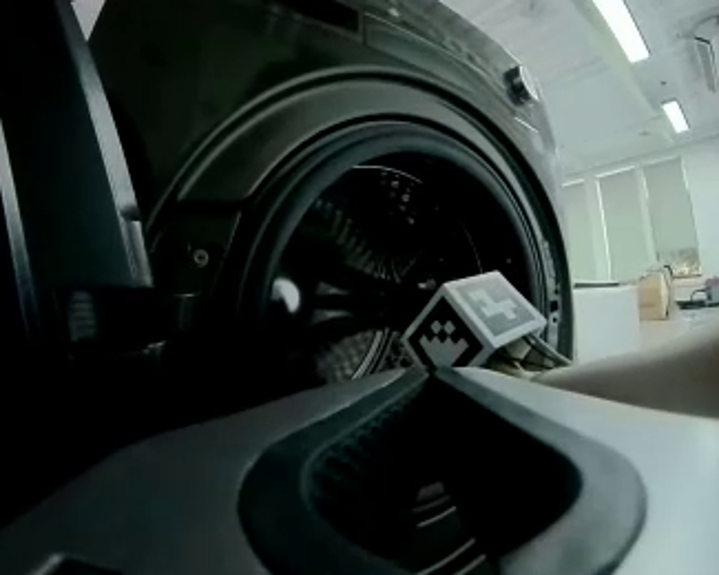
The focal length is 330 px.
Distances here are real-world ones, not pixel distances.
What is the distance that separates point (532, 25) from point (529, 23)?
0.129 ft

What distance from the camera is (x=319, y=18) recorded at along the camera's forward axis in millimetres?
226

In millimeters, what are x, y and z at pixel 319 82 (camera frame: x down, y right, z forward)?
(-158, -37, 233)

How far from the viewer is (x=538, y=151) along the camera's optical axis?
1.283 ft

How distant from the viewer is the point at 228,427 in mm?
87

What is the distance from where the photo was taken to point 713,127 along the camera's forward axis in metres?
2.860

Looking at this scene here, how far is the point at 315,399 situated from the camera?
0.329 feet

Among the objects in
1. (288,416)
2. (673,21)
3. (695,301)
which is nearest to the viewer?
(288,416)

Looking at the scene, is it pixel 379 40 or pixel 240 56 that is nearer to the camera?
pixel 240 56

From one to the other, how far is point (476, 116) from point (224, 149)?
27.7 cm

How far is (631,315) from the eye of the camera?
2.588m

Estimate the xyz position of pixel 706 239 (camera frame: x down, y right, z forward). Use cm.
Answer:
(-41.1, 508.6, 335.1)

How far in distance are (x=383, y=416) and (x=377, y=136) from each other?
0.242 meters

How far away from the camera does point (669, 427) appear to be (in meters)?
0.057

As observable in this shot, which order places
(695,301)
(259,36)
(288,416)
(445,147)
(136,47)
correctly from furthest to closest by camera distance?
1. (695,301)
2. (445,147)
3. (259,36)
4. (136,47)
5. (288,416)

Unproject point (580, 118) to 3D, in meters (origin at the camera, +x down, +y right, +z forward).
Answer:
(-2.124, 2.859, 3.348)

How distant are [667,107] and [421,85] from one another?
4.319 m

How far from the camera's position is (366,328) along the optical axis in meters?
0.808

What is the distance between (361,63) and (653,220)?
608.0 cm

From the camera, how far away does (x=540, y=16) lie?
1832mm

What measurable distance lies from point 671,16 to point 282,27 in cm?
348.6

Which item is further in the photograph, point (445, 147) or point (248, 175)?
point (445, 147)

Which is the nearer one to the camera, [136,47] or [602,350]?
[136,47]
